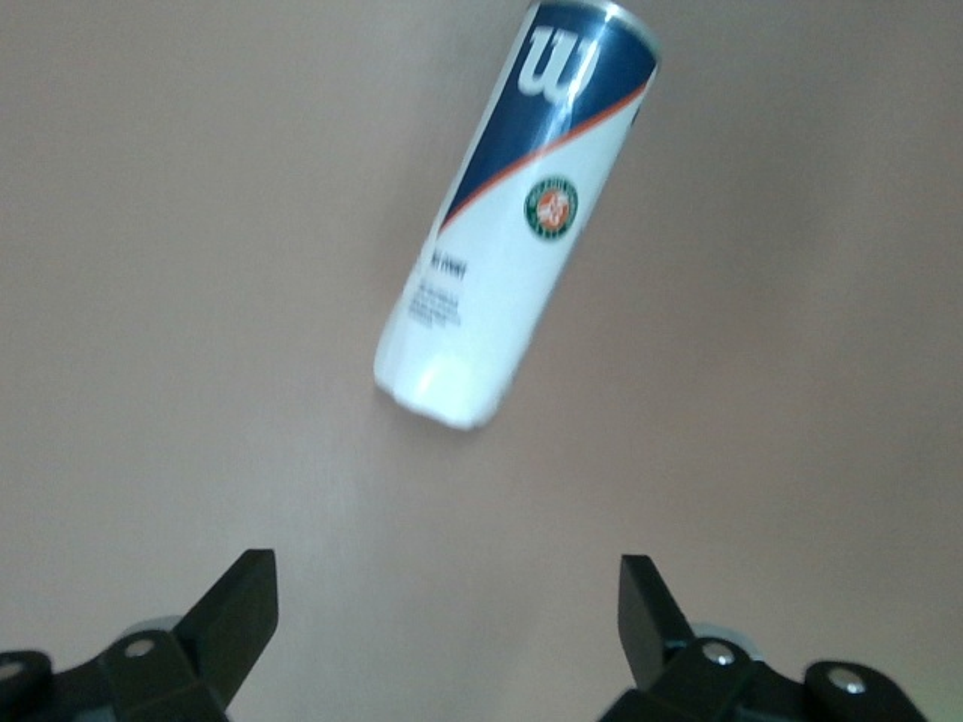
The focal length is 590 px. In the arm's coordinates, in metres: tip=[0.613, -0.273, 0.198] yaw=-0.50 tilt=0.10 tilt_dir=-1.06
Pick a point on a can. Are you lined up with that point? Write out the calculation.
Can: pixel (577, 75)
Where the gripper would land: (442, 421)
Offset right in the picture ≈ 0.065 m
Offset up in the picture ≈ 0.179 m
Picture right, in the arm's axes = (cos(yaw), sin(yaw)) = (cos(-0.50), sin(-0.50)) = (0.878, -0.479)
Picture up, in the arm's axes = (-sin(yaw), cos(yaw)) = (0.479, 0.878)
Move = offset right × picture right + offset up × picture up = 0.065 × (0.878, -0.479) + 0.179 × (0.479, 0.878) = (0.143, 0.126) m
Target = tip + move = (0.613, -0.273) + (0.143, 0.126) = (0.756, -0.147) m
Length of the move = √(0.143² + 0.126²) = 0.191 m
Lined up (within 0.02 m)? 0.191 ≥ 0.02, so no
